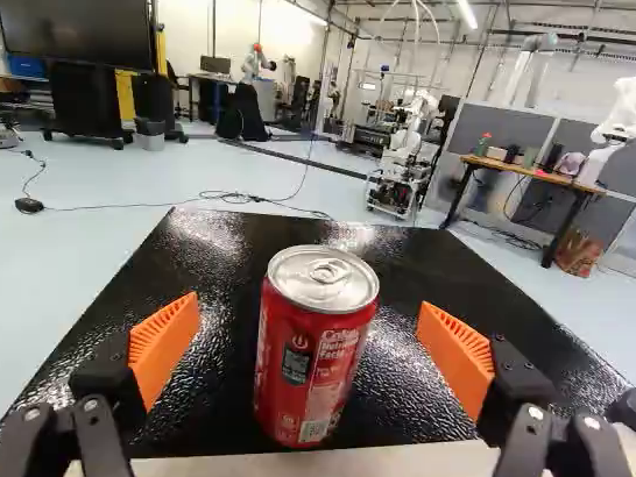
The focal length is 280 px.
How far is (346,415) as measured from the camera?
0.627 feet

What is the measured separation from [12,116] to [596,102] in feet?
34.919

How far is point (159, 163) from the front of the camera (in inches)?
128.47

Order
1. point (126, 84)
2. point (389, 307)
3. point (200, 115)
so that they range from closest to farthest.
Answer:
point (389, 307) → point (126, 84) → point (200, 115)

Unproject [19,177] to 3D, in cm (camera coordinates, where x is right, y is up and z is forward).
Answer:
(-256.2, 52.6, 228.7)

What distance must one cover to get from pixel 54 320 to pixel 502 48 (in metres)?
9.050

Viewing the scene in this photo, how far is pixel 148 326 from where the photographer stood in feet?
0.462

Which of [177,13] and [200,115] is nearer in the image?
[177,13]

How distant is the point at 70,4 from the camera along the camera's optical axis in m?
2.659

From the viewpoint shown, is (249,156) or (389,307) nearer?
(389,307)

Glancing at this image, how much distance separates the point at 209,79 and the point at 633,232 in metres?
7.111

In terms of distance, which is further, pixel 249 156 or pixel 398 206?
pixel 249 156

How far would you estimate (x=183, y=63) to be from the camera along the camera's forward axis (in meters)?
6.014

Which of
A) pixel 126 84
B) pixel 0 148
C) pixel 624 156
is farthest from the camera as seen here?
pixel 126 84

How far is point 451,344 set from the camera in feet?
0.471

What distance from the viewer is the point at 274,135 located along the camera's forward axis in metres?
6.628

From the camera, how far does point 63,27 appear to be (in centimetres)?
274.2

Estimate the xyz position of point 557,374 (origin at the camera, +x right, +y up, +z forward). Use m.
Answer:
(0.210, -0.119, 0.243)

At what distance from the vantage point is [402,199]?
9.375 feet

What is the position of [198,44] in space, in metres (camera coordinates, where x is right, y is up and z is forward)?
(-2.596, 4.220, 6.042)

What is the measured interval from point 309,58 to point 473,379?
9.310 m

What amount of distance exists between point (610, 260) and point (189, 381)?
3.739 meters

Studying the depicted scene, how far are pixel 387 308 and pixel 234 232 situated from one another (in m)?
0.233
